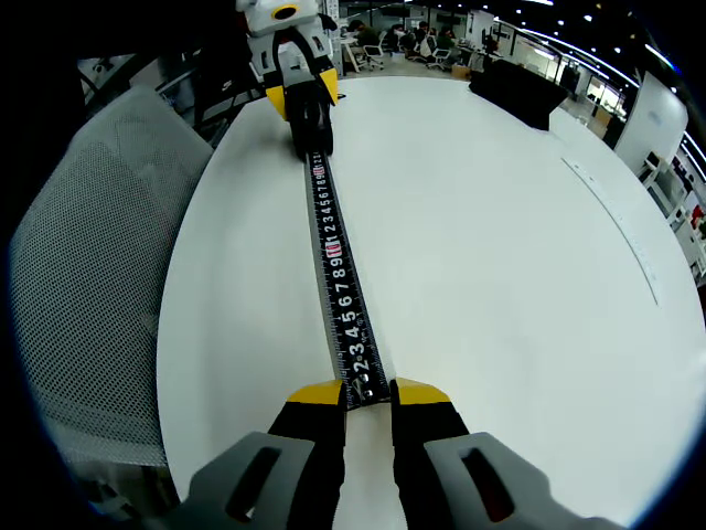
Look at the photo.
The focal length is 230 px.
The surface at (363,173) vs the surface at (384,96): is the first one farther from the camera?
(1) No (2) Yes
1
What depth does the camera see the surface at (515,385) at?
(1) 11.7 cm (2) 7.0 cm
1
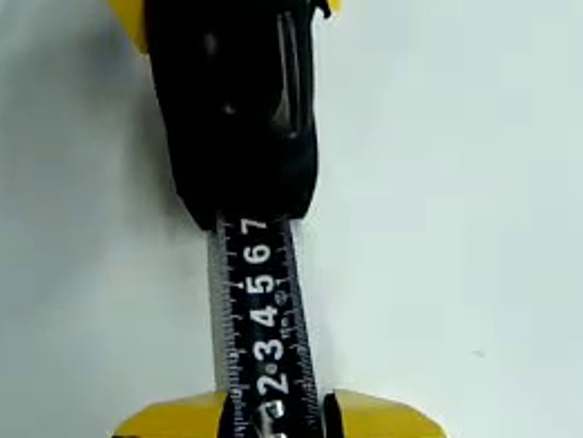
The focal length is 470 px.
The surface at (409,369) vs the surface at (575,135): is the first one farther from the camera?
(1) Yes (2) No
2
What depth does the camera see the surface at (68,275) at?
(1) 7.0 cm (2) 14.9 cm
2
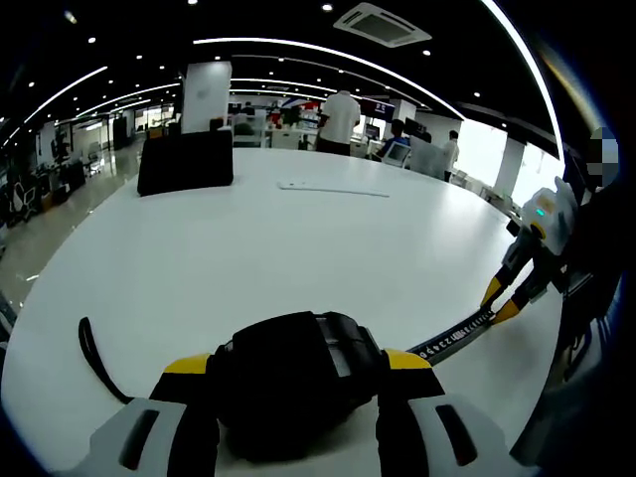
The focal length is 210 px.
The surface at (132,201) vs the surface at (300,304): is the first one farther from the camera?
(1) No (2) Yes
2
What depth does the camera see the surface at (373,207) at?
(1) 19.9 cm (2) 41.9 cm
2
